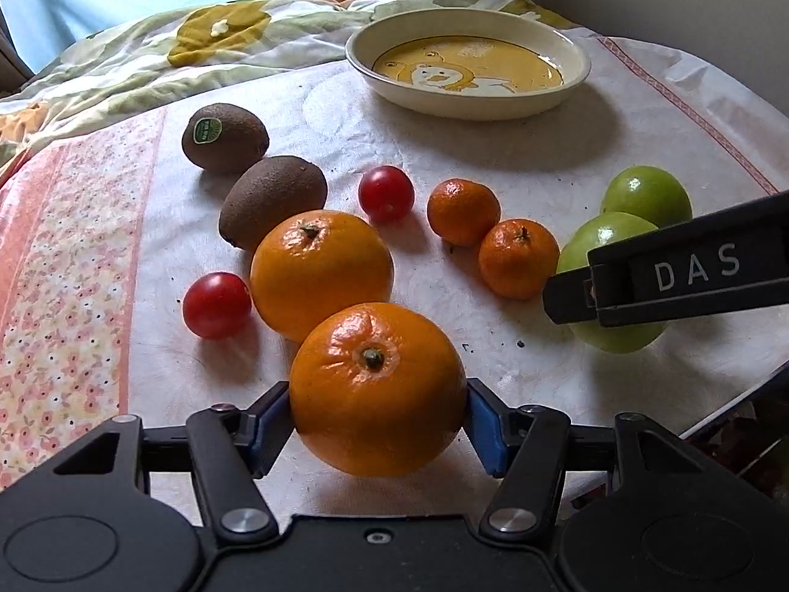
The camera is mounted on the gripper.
**Question:** Is the measured width of the orange at (x=377, y=385) above 100 millimetres? Return JSON.
**Answer:** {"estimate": false}

**Question:** To get the bowl at (x=475, y=75) over to the sticker, would it have to go right or left in the image? Return JSON.
**Answer:** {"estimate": "left"}

**Question:** What should the robot do to move the bowl at (x=475, y=75) to where the orange at (x=377, y=385) is? Give the distances along the camera's left/right, up/down and forward/back. Report lengths in millimeters. Count right and down and forward as positive. Return JSON.
**Answer:** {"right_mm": -81, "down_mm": 203, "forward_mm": -222}

**Question:** The bowl at (x=475, y=75) is where the red tomato at (x=219, y=300) needs to go. Does it have to move closer to the camera or farther from the camera? Return JSON.
**Answer:** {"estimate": "farther"}

**Question:** in terms of distance from the camera, is the sticker farther or closer than the orange at (x=377, y=385)? Return JSON.
**Answer:** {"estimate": "farther"}

**Question:** which way does the red tomato at (x=219, y=300) need to move to get to the orange at (x=377, y=385)? left or right? Return JSON.
**Answer:** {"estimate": "right"}

**Question:** Looking from the bowl at (x=475, y=75) in the image, is the red tomato at (x=219, y=300) up or down? Return JSON.
**Answer:** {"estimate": "down"}

